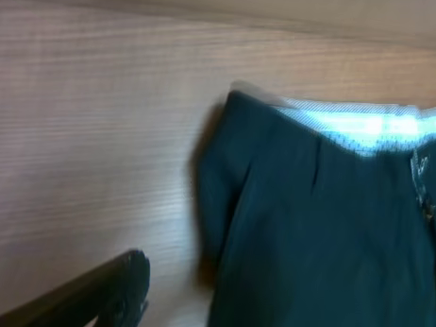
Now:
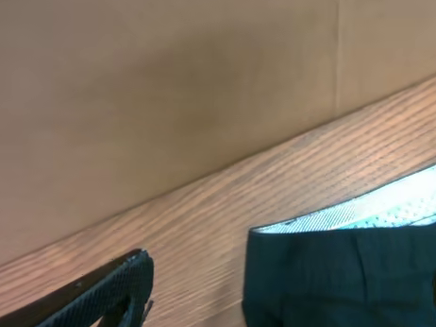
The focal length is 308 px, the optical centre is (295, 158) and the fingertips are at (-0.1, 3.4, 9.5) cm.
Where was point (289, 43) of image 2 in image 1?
out of view
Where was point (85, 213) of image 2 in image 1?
out of view
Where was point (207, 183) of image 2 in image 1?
[173, 26]
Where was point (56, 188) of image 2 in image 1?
out of view
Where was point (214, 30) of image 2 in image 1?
out of view
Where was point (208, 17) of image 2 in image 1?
out of view
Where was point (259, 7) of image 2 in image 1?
out of view
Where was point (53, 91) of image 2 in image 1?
out of view
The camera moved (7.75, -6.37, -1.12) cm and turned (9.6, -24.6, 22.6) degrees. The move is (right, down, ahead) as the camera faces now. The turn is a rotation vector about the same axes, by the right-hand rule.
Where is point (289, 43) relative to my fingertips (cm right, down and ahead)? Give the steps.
Same point in image 1: out of view, so can't triangulate
Estimated depth ≈ 21.2 cm
Right of the camera = (x - centre x) × depth / focal length = (289 - 295) × 21.2 / 308 = -0.4 cm
Down from the camera = (y - centre y) × depth / focal length = (43 - 158) × 21.2 / 308 = -7.9 cm
From the fingertips = (right, down, depth) - fingertips = (-0.4, -7.9, 21.2) - (-0.1, 3.4, 9.5) = (-0.3, -11.3, 11.7) cm
If I closed now, would that point be between the fingertips? no
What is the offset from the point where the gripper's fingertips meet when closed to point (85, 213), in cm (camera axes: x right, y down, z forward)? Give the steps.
Same point in image 1: out of view, so can't triangulate
Estimated depth ≈ 27.7 cm
Right of the camera ≈ -19.2 cm
Down from the camera ≈ 4.9 cm
From the fingertips = (right, down, depth) - fingertips = (-19.2, 4.9, 27.7) - (-0.1, 3.4, 9.5) = (-19.1, 1.5, 18.2) cm
If I closed now, would that point be between the fingertips? no
